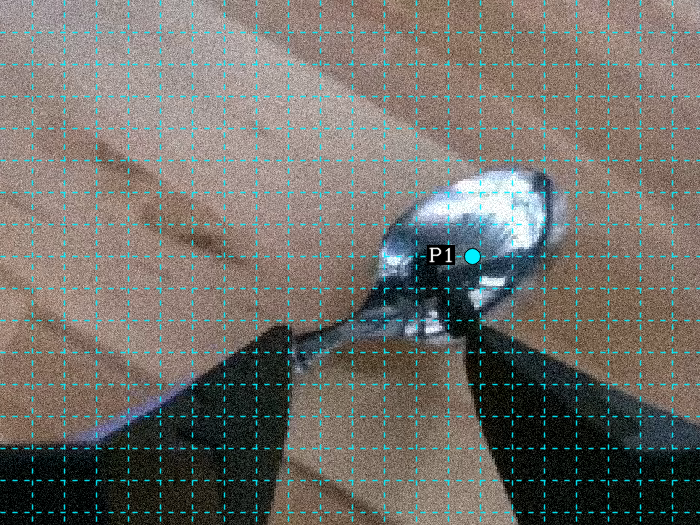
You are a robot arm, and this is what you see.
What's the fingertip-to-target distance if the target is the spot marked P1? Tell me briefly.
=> Around 2.8 centimetres to the spot marked P1.
